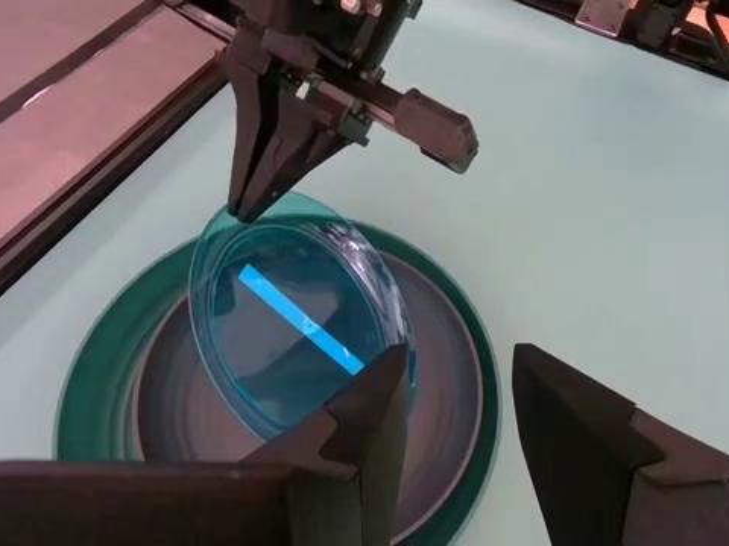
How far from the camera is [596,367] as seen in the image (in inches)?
13.14

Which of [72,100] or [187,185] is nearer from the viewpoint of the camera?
[187,185]

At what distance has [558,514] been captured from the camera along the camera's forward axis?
3.06 inches

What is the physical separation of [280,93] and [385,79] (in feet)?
0.93

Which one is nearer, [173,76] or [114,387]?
[114,387]

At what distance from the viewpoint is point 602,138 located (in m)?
0.46

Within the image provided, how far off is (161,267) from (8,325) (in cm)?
10.9

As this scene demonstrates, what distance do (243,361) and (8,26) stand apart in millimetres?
2325

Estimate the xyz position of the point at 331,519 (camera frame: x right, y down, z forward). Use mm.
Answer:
(-3, 23, 45)

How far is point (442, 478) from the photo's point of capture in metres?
0.27

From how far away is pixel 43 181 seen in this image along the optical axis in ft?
5.24

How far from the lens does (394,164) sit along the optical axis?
432mm

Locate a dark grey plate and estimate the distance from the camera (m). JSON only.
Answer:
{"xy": [196, 425], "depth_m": 0.273}

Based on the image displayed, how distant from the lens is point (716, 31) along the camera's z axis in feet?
1.65

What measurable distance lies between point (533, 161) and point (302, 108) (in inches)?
10.97

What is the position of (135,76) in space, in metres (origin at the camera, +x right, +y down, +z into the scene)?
(-0.813, -0.705, 1.844)

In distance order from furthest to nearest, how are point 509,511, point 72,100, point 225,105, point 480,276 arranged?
point 72,100 → point 225,105 → point 480,276 → point 509,511

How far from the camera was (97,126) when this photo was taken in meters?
1.70
